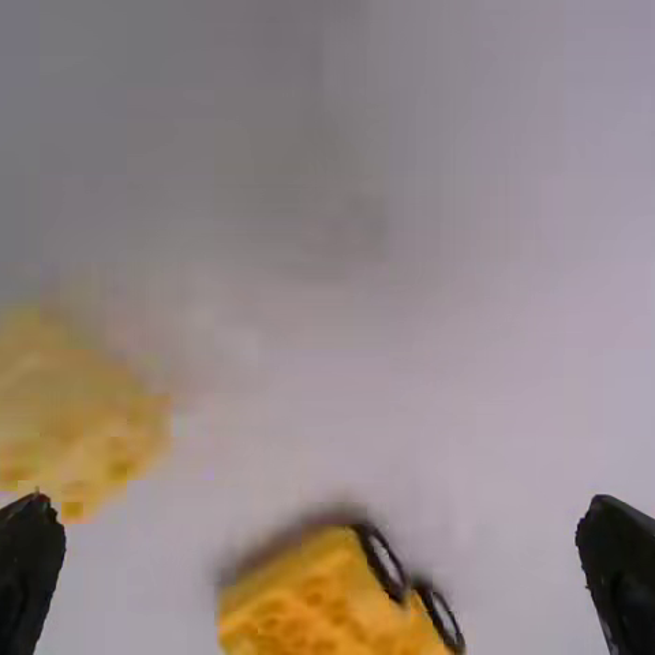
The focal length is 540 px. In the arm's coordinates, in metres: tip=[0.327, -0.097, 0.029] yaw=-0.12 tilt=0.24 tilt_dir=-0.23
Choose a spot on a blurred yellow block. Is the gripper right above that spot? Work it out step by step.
Blurred yellow block: pixel (56, 418)
Where the gripper would land: (264, 362)
Offset right in the picture ~ -0.050 m
Offset up in the picture ~ 0.001 m
Picture right, in the arm's axes = (cos(yaw), sin(yaw)) = (cos(-0.12), sin(-0.12)) = (0.993, -0.120)
Picture up, in the arm's axes = (-sin(yaw), cos(yaw)) = (0.120, 0.993)
Move = offset right * picture right + offset up * picture up = -0.050 * (0.993, -0.120) + 0.001 * (0.120, 0.993) = (-0.050, 0.007) m
Target = tip + move = (0.327, -0.097) + (-0.050, 0.007) = (0.277, -0.090) m
Distance to move = sqrt((-0.050)**2 + 0.007**2) = 0.050 m
Lined up (within 0.02 m)? 0.050 >= 0.02, so no
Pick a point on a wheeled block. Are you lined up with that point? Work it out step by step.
Wheeled block: pixel (328, 599)
Where the gripper would land: (264, 362)
Offset right in the picture ~ 0.013 m
Offset up in the picture ~ -0.076 m
Picture right, in the arm's axes = (cos(yaw), sin(yaw)) = (cos(-0.12), sin(-0.12)) = (0.993, -0.120)
Picture up, in the arm's axes = (-sin(yaw), cos(yaw)) = (0.120, 0.993)
Move = offset right * picture right + offset up * picture up = 0.013 * (0.993, -0.120) + (-0.076) * (0.120, 0.993) = (0.004, -0.077) m
Target = tip + move = (0.327, -0.097) + (0.004, -0.077) = (0.331, -0.174) m
Distance to move = sqrt(0.004**2 + (-0.077)**2) = 0.077 m
Lined up (within 0.02 m)? 0.077 >= 0.02, so no
